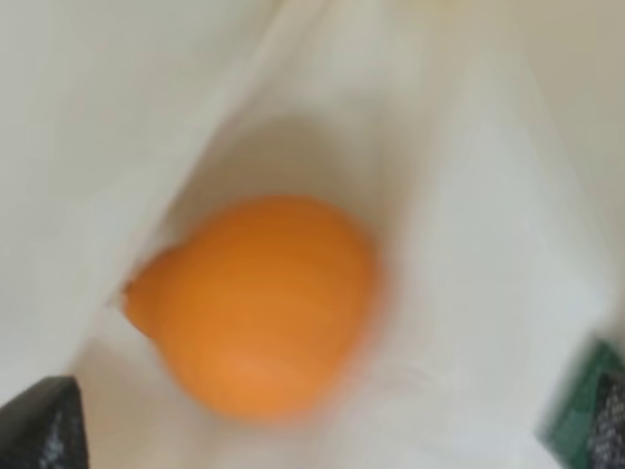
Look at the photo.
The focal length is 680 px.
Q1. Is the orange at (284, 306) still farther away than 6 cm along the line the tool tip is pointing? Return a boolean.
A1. true

